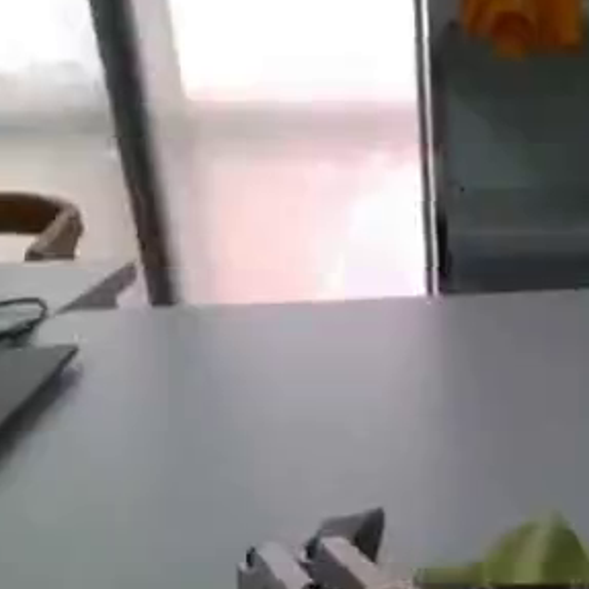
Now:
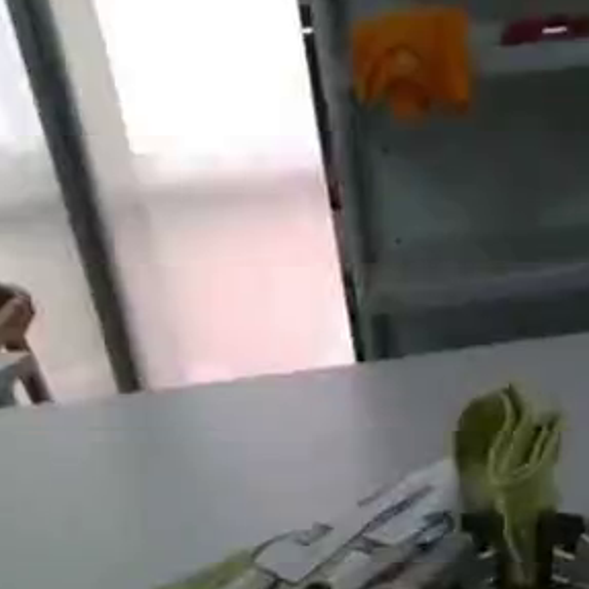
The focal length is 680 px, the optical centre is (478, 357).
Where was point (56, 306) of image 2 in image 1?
[95, 221]
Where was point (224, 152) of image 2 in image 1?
[284, 80]
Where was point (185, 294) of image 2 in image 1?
[230, 224]
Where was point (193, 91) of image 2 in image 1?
[259, 12]
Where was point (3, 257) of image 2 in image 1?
[35, 168]
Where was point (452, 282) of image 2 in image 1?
[533, 231]
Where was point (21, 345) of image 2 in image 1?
[71, 260]
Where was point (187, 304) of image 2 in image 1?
[231, 235]
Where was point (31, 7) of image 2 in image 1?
out of view
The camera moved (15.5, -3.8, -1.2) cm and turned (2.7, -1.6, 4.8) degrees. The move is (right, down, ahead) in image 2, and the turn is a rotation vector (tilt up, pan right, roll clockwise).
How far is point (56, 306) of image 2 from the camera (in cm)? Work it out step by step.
Same point in image 1: (95, 221)
Lens distortion: small
Corrected for the turn = (95, 221) rotated by (-2.7, 1.6, -4.8) degrees = (114, 287)
Disparity in x = 114 - 56 = 58 px
Pixels from centre = 114 - 478 = -364 px
Depth = (focal length * move right - pixels from centre * move ahead) / disparity = (680 * 15.5 - (-364) * (-1.2)) / 58 = (10540 - 436.8) / 58 = 10103.2 / 58 = 174.2 cm
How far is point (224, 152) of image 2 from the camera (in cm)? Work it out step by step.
Same point in image 1: (284, 80)
Lens distortion: small
Corrected for the turn = (284, 80) rotated by (-2.7, 1.6, -4.8) degrees = (287, 135)
Disparity in x = 287 - 224 = 63 px
Pixels from centre = 287 - 478 = -191 px
Depth = (focal length * move right - pixels from centre * move ahead) / disparity = (680 * 15.5 - (-191) * (-1.2)) / 63 = (10540 - 229.2) / 63 = 10310.8 / 63 = 163.7 cm
